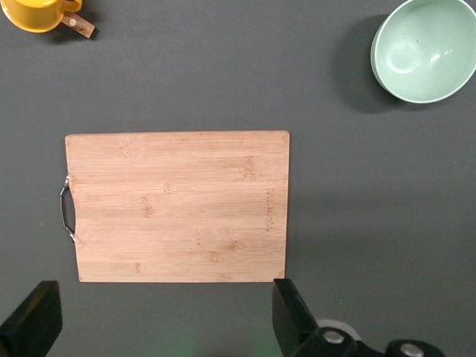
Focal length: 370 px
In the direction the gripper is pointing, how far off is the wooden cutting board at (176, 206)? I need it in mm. 392 mm.
